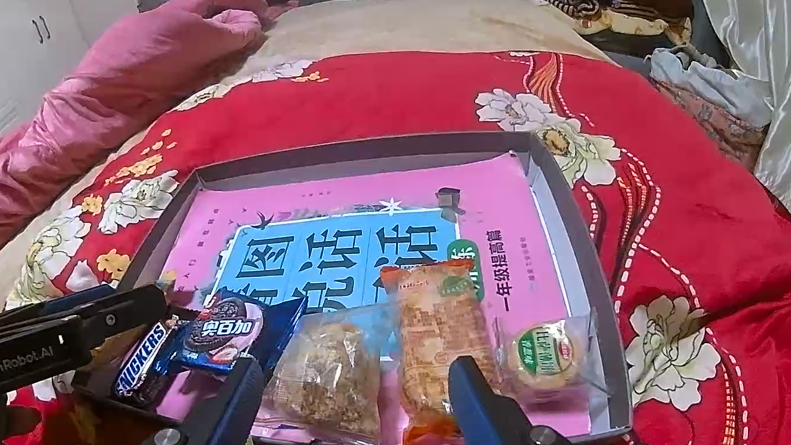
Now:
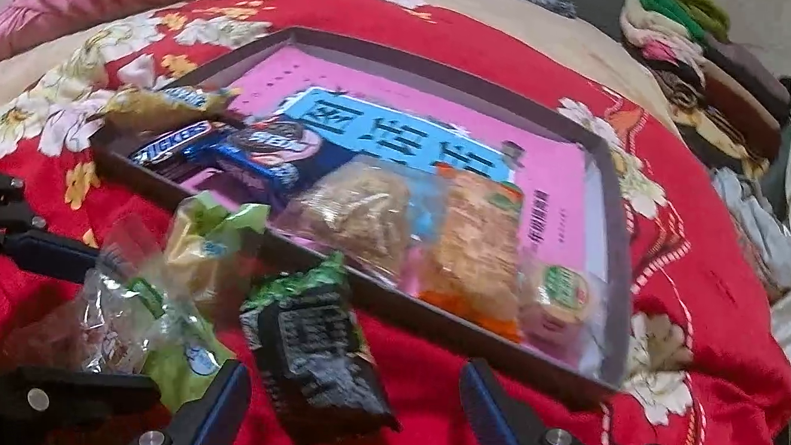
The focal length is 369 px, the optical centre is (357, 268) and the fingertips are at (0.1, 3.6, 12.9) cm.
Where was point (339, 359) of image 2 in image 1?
out of view
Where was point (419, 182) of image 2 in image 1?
[367, 314]
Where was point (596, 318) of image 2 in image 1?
[587, 364]
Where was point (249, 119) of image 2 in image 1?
[197, 297]
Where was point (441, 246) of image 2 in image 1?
[409, 380]
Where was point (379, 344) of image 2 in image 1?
out of view
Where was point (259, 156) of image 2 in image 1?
[216, 353]
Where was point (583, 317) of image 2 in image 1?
[574, 373]
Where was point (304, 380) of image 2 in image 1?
out of view
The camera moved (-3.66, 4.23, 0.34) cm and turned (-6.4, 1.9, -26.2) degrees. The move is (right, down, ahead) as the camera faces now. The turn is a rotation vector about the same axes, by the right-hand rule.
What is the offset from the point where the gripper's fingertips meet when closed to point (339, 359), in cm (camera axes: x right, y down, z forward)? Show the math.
In image 1: out of view, so can't triangulate
Depth ≈ 11.5 cm
Right of the camera = (x − centre x) × depth / focal length = (339 − 357) × 11.5 / 369 = -0.6 cm
Down from the camera = (y − centre y) × depth / focal length = (359 − 268) × 11.5 / 369 = 2.8 cm
Offset = (right, down, depth) − fingertips = (-0.6, 2.8, 11.5) − (0.1, 3.6, 12.9) = (-0.7, -0.8, -1.4) cm
Would closing now pinch that exact spot? maybe
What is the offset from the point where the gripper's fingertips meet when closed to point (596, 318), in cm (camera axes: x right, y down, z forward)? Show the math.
In image 1: (587, 364)
Lens distortion: too large to triangulate
Depth ≈ 13.7 cm
Right of the camera ≈ 10.6 cm
Down from the camera ≈ 2.2 cm
Offset = (right, down, depth) − fingertips = (10.6, 2.2, 13.7) − (0.1, 3.6, 12.9) = (10.5, -1.4, 0.8) cm
Would closing now pinch that exact spot? no
